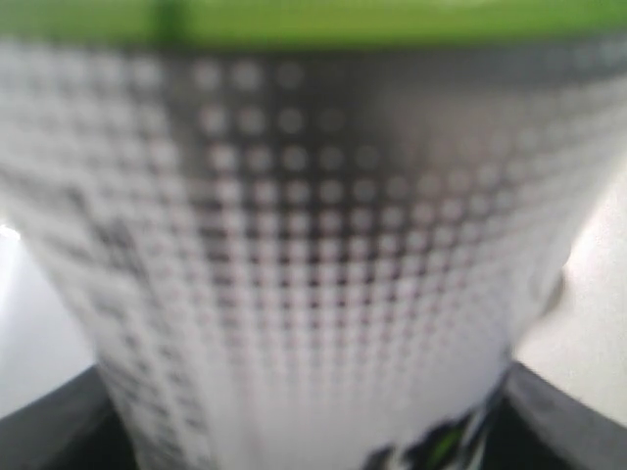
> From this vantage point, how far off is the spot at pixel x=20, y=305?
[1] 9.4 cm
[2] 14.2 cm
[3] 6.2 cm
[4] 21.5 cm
[4] 21.5 cm
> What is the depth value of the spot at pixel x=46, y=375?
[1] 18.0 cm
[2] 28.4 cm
[1] 18.0 cm
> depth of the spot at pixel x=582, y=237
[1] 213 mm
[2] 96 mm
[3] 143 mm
[1] 213 mm
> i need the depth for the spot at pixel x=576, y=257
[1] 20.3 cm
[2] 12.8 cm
[1] 20.3 cm
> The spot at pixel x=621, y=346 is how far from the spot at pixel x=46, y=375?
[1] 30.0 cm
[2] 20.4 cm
[2] 20.4 cm
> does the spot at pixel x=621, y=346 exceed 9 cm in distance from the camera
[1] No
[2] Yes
[2] Yes
